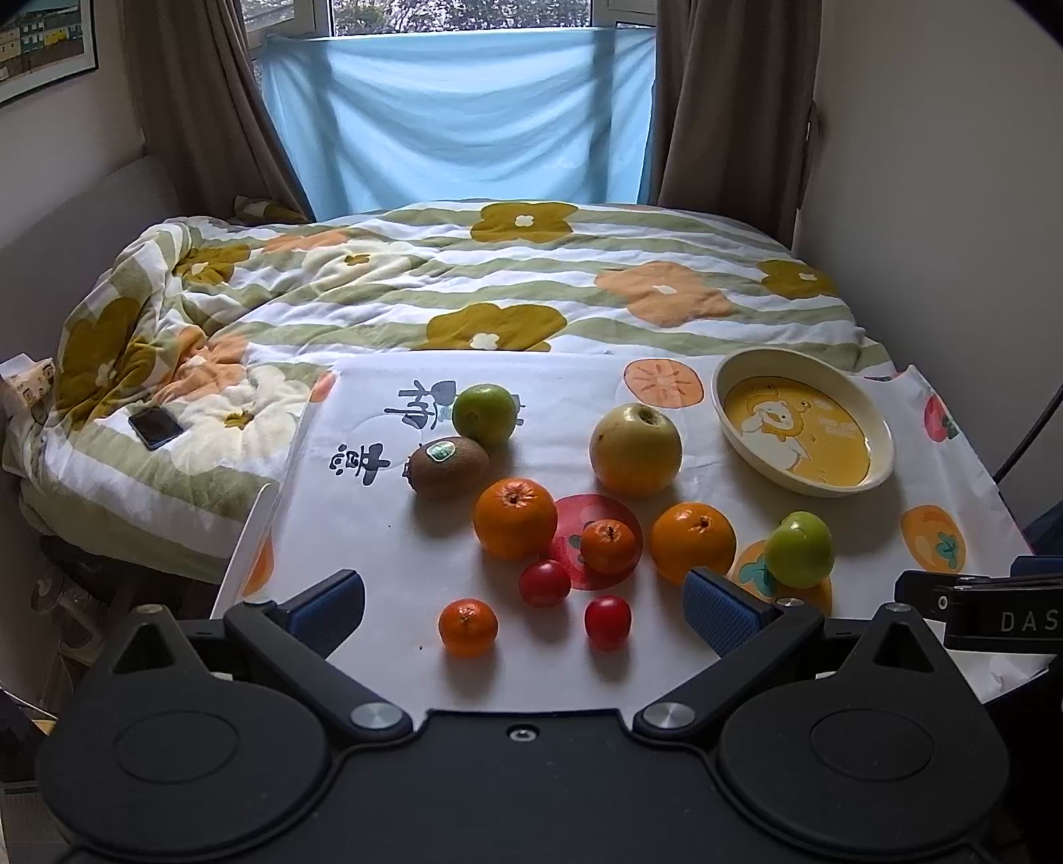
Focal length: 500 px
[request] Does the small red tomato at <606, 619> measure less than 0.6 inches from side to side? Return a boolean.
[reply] False
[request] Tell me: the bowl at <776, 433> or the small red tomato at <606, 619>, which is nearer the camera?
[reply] small red tomato
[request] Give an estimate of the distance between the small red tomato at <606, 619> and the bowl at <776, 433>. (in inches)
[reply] 10.1
